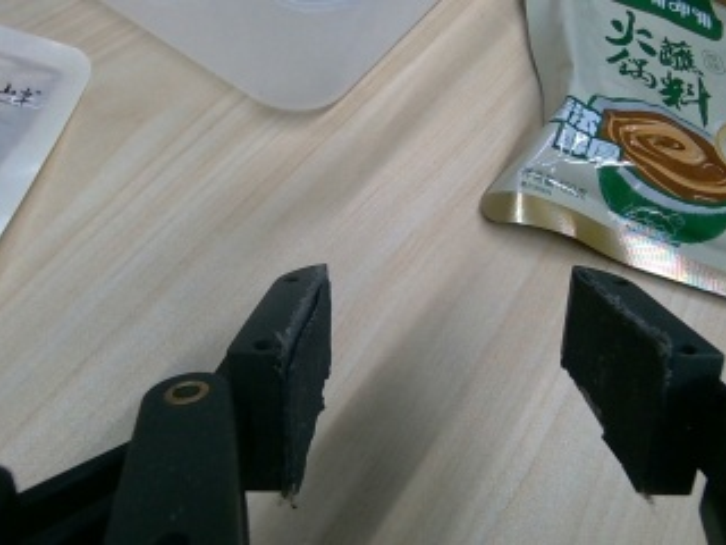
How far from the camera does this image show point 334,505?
125 millimetres

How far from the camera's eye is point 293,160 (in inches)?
6.56

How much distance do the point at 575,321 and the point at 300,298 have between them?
53 millimetres

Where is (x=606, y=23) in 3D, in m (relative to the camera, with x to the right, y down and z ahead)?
(0.105, -0.107, 0.202)

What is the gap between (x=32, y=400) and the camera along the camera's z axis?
12.8 centimetres

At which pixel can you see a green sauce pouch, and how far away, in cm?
(656, 137), 17.1 cm

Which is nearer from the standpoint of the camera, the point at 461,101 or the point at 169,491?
the point at 169,491

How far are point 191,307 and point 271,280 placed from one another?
0.075ft

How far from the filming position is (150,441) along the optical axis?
0.061 m

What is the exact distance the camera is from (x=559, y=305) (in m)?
0.155

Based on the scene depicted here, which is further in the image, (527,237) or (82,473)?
(527,237)

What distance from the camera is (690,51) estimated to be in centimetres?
20.5

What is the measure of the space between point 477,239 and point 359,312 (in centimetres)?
4.8

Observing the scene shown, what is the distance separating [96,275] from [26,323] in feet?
0.066

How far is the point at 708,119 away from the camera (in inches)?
7.23

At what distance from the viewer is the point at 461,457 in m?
0.133

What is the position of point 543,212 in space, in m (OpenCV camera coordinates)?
(0.060, -0.020, 0.158)
